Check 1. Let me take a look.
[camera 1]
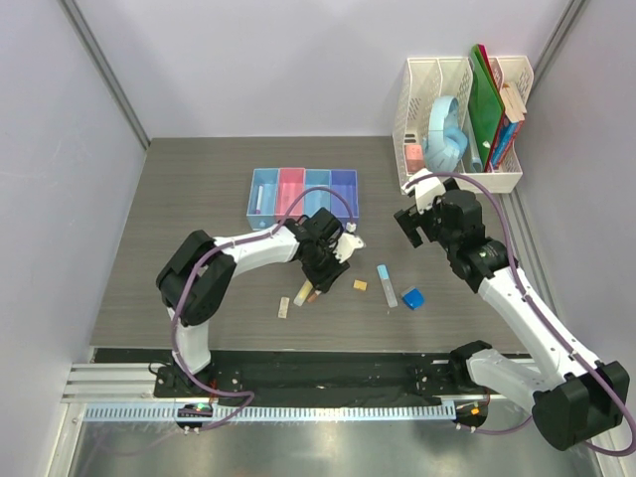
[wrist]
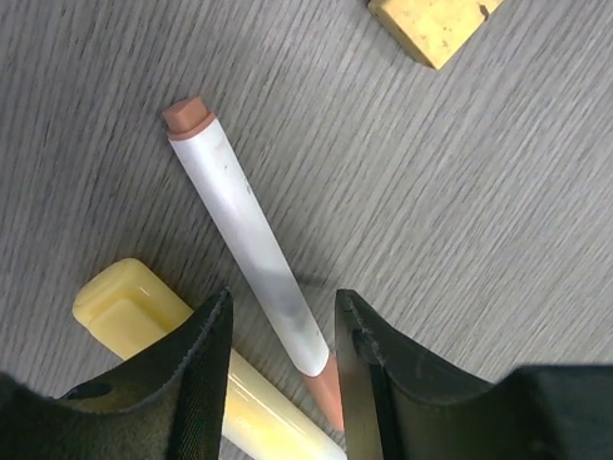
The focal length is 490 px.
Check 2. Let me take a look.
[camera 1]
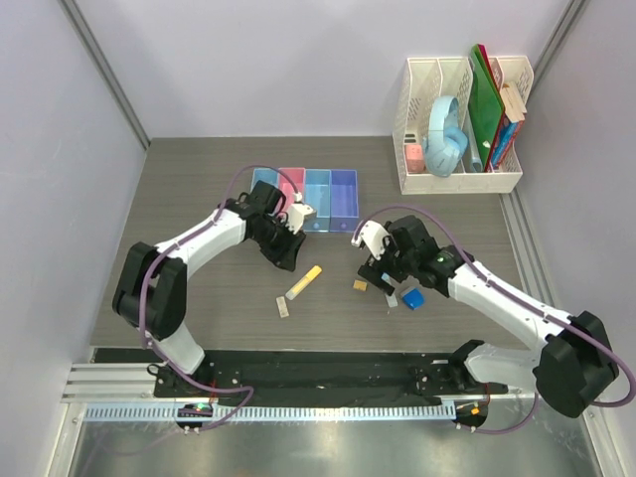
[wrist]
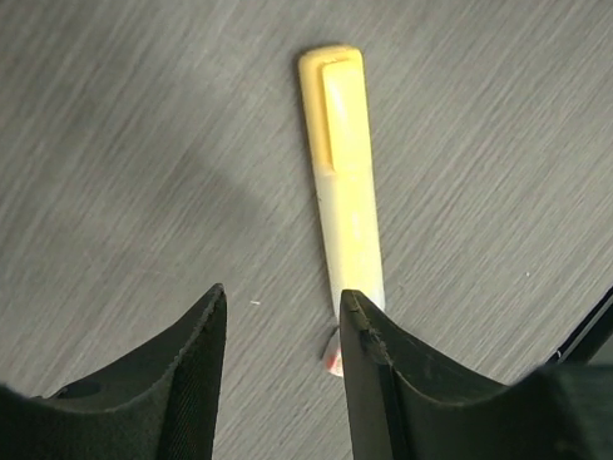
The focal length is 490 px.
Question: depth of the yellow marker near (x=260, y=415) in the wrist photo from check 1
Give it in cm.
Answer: 15.4 cm or so.

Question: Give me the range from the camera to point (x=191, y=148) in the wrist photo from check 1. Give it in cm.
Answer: Around 11.9 cm.

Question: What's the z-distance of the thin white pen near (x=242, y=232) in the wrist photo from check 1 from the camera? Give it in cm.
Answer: Maybe 13.3 cm.

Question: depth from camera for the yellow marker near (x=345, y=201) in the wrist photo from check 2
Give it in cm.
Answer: Looks like 19.5 cm.

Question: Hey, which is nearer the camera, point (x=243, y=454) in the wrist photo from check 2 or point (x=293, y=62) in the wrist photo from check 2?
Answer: Going with point (x=293, y=62) in the wrist photo from check 2.

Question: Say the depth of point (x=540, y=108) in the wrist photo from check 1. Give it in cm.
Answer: That's 14.5 cm.

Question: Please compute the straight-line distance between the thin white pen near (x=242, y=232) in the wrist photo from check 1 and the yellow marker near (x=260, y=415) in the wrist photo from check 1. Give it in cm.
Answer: My estimate is 6.1 cm.

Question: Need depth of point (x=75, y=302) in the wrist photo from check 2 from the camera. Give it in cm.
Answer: I'd estimate 19.1 cm.

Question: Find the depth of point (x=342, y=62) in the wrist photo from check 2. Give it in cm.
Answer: Depth: 17.4 cm.

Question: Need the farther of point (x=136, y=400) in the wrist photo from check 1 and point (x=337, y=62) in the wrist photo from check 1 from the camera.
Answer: Point (x=337, y=62) in the wrist photo from check 1 is further away.

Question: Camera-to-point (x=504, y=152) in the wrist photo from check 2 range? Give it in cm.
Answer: It's about 22.6 cm away.

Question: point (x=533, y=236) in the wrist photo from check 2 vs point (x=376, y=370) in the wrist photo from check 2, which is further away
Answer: My answer is point (x=533, y=236) in the wrist photo from check 2.

